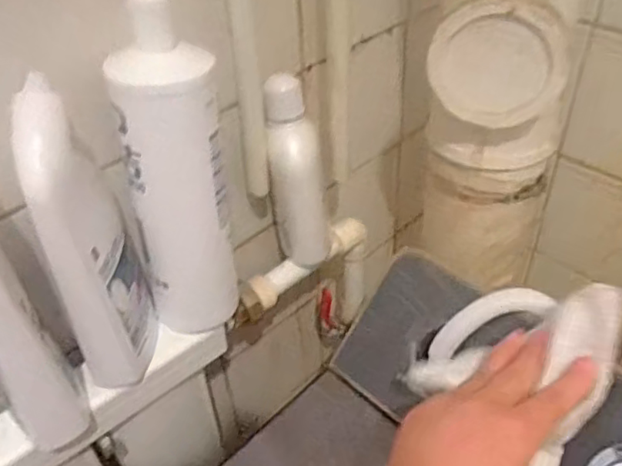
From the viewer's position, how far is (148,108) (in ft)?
1.284

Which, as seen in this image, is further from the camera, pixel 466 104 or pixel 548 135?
pixel 548 135

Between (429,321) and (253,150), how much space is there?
21.2cm

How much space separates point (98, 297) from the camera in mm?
418

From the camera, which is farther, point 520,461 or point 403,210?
point 403,210

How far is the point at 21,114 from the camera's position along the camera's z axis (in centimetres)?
34.8

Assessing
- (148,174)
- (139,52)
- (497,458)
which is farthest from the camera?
(148,174)

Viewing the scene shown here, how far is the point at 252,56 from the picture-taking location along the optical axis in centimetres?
47.8

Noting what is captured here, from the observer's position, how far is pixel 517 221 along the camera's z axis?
58.5 centimetres

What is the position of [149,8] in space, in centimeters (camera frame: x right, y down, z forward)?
(-10.0, -14.0, 37.1)

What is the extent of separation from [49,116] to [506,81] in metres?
0.324

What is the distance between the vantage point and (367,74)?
0.654m

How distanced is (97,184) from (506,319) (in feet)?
1.069

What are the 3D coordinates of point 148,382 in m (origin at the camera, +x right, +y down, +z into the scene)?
(-0.134, 0.124, 0.497)

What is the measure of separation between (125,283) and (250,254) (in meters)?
0.198

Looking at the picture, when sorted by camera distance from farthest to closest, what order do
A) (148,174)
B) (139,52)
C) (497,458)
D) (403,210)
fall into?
(403,210) → (148,174) → (139,52) → (497,458)

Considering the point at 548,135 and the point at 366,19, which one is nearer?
the point at 548,135

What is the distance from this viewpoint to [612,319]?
383mm

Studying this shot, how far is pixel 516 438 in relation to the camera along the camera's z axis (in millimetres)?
327

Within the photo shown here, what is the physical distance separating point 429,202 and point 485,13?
227 millimetres

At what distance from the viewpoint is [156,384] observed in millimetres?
509

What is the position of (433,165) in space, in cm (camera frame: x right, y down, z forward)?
(12.0, -6.6, 58.4)

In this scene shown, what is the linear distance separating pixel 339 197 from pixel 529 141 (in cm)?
25.2
